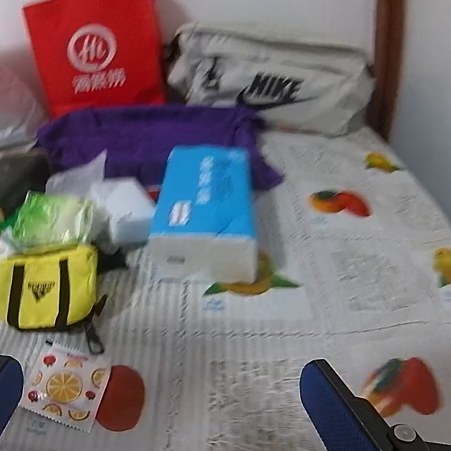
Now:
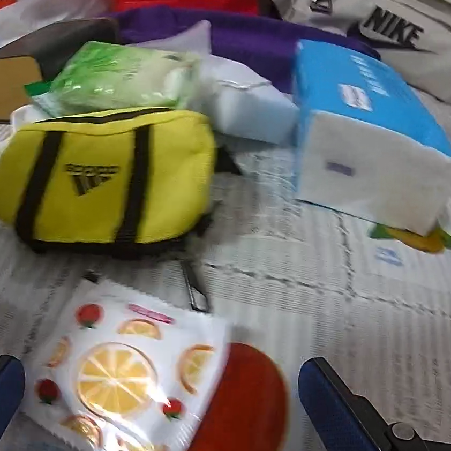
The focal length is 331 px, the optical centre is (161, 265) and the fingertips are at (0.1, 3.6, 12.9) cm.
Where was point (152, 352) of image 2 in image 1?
[79, 373]
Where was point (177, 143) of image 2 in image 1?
[79, 269]
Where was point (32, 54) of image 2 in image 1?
out of view
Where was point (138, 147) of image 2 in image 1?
[62, 270]
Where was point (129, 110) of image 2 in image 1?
[55, 247]
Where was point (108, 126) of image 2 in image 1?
[46, 259]
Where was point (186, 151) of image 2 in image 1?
[83, 274]
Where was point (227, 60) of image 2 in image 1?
[120, 182]
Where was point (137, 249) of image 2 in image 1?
[68, 326]
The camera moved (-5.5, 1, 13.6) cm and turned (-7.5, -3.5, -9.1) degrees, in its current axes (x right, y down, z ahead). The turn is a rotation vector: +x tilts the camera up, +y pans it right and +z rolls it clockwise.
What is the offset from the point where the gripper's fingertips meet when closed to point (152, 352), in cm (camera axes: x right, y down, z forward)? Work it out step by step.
Match in image 1: (79, 373)
Lens distortion: too large to triangulate
Depth: about 11.7 cm
Right of the camera = (x - centre x) * depth / focal length = (152 - 161) * 11.7 / 331 = -0.3 cm
Down from the camera = (y - centre y) * depth / focal length = (352 - 265) * 11.7 / 331 = 3.1 cm
From the fingertips = (right, down, depth) - fingertips = (-0.3, 3.1, 11.7) - (0.1, 3.6, 12.9) = (-0.4, -0.5, -1.2) cm
Is that point where the fingertips would close? yes
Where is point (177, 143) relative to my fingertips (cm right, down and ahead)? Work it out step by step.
Match in image 1: (79, 269)
Lens distortion: small
With the camera's turn undone = (79, 269) rotated by (7.5, 3.5, 9.1) degrees = (103, 214)
Disparity in x = 103 - 177 = -74 px
Pixels from centre = 103 - 161 = -58 px
Depth = (focal length * move right - pixels from centre * move ahead) / disparity = (331 * (-5.5) - (-58) * 13.6) / (-74) = (-1820.5 - (-788.8)) / (-74) = -1031.7 / (-74) = 13.9 cm
Right of the camera: about 0.7 cm
Down from the camera: about -5.4 cm
From the fingertips = (right, down, depth) - fingertips = (0.7, -5.4, 13.9) - (0.1, 3.6, 12.9) = (0.6, -9.0, 1.0) cm
Is that point where the fingertips would close? no
